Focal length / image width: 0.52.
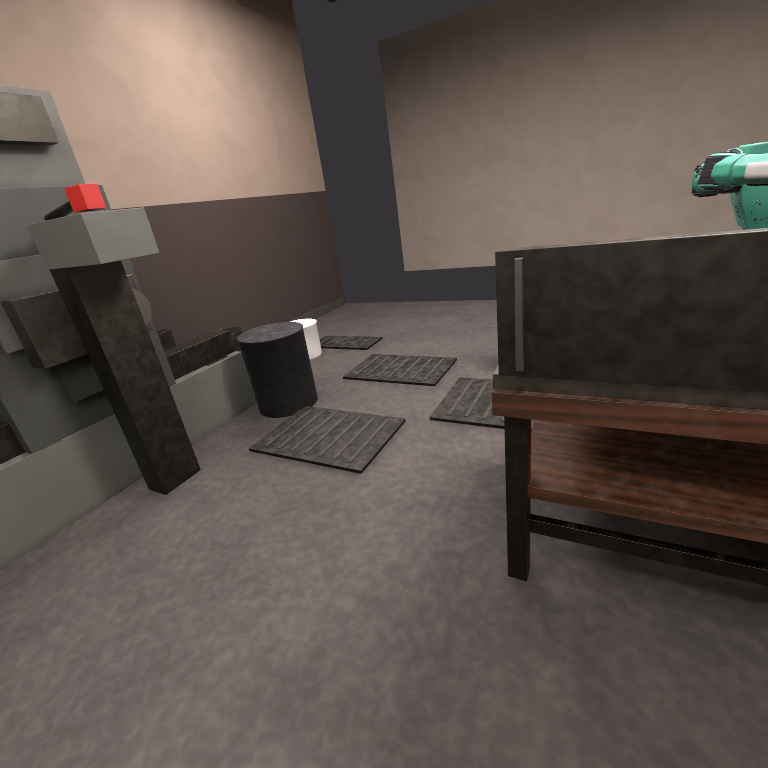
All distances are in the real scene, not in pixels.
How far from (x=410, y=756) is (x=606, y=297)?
129.6 centimetres

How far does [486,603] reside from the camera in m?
1.483

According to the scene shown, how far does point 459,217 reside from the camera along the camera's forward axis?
24.758 feet

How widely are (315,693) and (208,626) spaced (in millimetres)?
523

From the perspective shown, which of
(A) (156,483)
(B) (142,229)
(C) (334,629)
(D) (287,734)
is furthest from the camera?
(A) (156,483)

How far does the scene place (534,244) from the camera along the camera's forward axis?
7170 mm

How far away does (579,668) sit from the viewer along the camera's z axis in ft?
4.090

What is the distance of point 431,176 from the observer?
7.469 metres

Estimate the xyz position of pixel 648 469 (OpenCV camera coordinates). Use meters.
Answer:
(0.877, 0.284, 1.372)

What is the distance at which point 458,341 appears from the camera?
13.414 ft

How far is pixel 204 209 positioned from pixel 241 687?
4110 millimetres

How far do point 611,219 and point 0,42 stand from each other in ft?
23.608

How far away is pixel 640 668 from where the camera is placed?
122.4 centimetres

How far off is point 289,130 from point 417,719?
578.4cm

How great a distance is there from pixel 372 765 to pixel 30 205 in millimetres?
2663

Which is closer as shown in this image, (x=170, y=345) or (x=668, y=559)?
(x=668, y=559)

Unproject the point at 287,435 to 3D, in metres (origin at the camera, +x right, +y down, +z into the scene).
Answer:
(-0.644, 0.344, 2.761)

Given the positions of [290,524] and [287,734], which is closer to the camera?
[287,734]

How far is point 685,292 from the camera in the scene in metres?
0.920

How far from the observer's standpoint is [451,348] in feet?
12.907

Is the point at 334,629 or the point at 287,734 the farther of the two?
the point at 334,629

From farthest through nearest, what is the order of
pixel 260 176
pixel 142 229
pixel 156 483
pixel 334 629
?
pixel 260 176 → pixel 156 483 → pixel 142 229 → pixel 334 629

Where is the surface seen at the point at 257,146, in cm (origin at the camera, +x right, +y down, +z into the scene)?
(-142.5, -267.5, 465.9)
